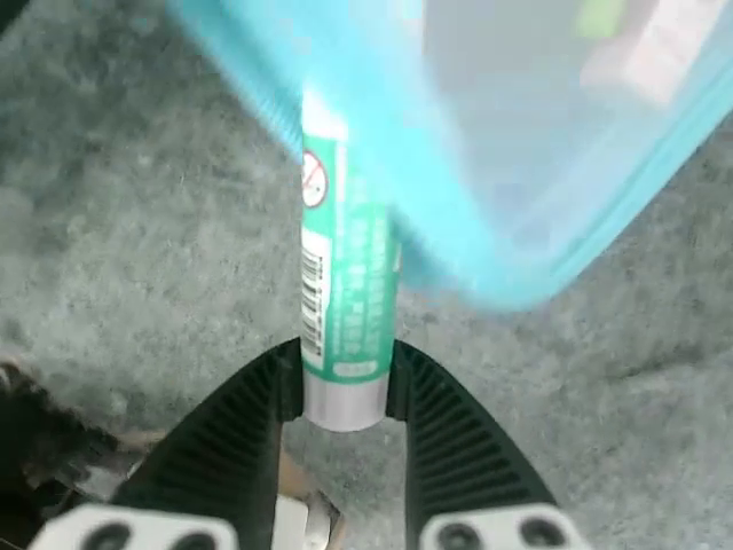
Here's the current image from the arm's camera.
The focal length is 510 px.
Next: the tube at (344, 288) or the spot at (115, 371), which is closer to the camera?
The tube at (344, 288)
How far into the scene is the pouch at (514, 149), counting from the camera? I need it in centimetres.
Approx. 17.9 centimetres
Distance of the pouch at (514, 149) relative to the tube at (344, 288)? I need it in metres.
Approx. 0.102 metres
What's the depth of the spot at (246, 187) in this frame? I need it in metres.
Approx. 0.188 metres
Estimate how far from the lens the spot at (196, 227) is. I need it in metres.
Approx. 0.196 metres
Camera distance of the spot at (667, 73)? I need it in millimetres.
Approx. 169 millimetres
